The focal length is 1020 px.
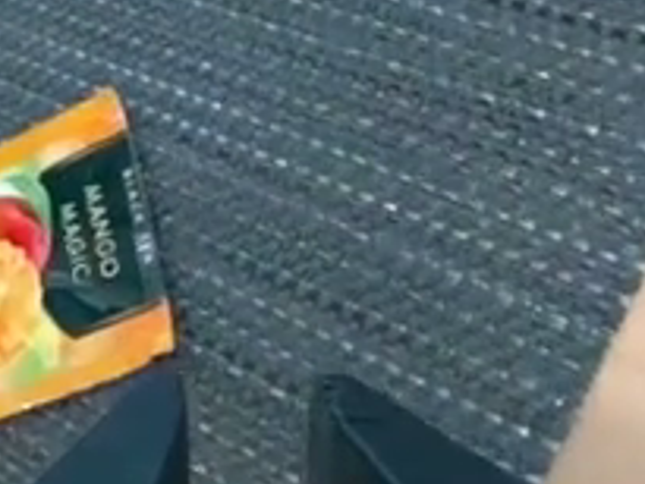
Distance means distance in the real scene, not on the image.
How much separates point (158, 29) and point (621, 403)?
5.23 inches

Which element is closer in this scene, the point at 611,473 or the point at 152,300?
the point at 611,473

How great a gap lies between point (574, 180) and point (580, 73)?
22mm

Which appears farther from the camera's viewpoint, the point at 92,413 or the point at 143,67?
the point at 143,67

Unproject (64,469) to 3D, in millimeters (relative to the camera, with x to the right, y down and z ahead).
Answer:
(-21, 18, 79)

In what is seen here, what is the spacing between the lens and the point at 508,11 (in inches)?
8.60

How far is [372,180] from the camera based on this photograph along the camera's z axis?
21.6cm

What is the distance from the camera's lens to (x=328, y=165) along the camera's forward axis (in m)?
0.220

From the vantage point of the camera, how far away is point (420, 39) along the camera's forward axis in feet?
0.731

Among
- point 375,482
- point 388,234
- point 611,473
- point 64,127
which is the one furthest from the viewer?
point 64,127

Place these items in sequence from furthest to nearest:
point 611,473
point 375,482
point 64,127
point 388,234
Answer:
point 64,127 → point 388,234 → point 611,473 → point 375,482

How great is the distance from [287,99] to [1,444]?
0.100m

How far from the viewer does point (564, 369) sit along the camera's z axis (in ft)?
0.633

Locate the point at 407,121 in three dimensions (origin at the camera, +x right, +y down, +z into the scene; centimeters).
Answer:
(1.7, -2.5, 21.7)

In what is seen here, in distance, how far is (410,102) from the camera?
21.9 centimetres

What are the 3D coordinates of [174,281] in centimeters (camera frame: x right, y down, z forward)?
(-3.3, 0.9, 22.2)

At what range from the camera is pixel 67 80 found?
0.248 meters

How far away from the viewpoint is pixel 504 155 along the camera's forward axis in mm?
209

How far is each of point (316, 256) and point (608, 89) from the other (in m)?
0.064

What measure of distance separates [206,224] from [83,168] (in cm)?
3.4

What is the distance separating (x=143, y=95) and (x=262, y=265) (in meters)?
0.054

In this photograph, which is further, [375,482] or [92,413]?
[92,413]

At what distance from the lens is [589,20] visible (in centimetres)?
21.3
